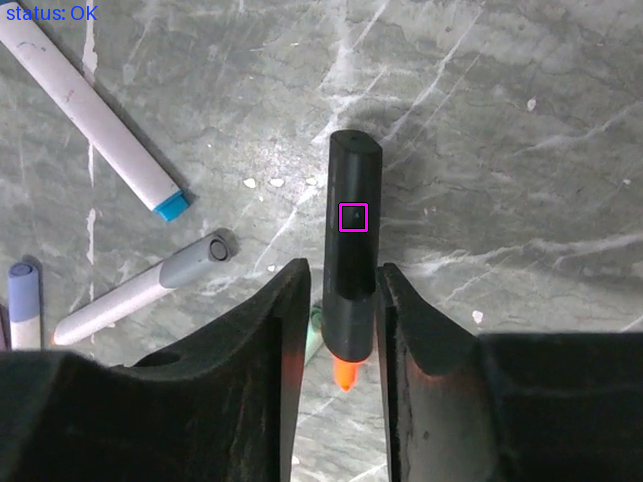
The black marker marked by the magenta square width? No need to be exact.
about 16 mm
